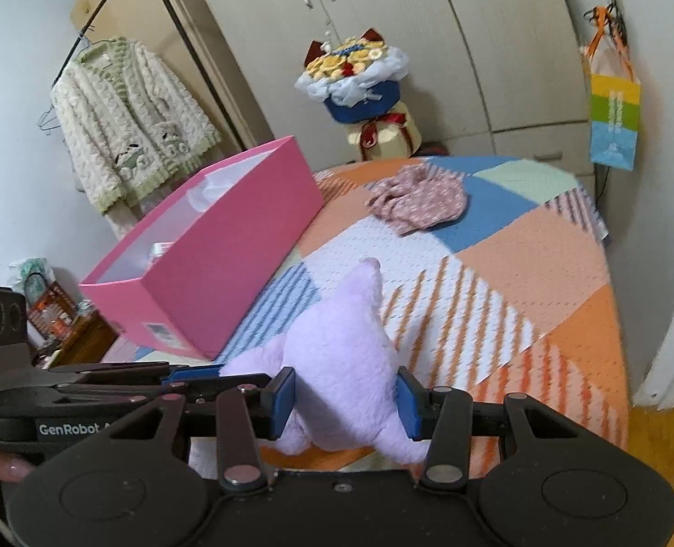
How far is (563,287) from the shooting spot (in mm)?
219

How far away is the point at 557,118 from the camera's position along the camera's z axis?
31.92 inches

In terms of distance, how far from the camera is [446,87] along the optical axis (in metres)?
0.877

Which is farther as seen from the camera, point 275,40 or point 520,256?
point 275,40

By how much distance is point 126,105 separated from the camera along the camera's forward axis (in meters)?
0.959

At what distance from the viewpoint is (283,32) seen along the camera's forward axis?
0.876 m

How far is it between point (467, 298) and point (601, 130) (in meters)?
0.558

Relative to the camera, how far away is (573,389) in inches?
6.14

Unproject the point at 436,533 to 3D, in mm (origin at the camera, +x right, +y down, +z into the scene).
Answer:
(15, 38, 39)

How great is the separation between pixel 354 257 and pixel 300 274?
6.1 centimetres

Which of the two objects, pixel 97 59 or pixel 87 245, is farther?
pixel 87 245

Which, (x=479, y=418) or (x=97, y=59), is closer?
(x=479, y=418)

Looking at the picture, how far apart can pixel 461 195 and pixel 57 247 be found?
168.9cm

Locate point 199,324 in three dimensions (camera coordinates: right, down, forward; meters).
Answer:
(-0.126, 0.045, 0.292)

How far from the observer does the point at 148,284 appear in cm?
24.9

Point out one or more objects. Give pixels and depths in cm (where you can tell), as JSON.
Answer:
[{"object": "purple plush toy", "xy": [337, 347], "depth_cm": 13.6}, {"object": "fuzzy cardigan", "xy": [130, 127], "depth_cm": 95.9}, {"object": "bouquet", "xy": [355, 81], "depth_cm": 69.7}, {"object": "striped bag", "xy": [615, 118]}, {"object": "pink box", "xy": [213, 255], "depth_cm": 31.0}]

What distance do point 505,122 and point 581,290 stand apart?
35.05 inches

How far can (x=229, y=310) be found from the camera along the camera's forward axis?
325 mm
